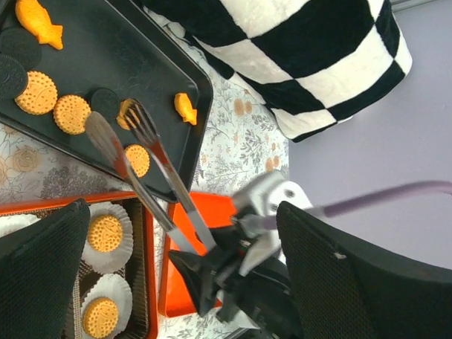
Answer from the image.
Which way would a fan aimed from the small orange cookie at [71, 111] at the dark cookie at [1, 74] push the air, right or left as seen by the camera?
left
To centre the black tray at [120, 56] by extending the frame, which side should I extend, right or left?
left
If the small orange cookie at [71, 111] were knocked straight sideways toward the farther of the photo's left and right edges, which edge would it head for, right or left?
right
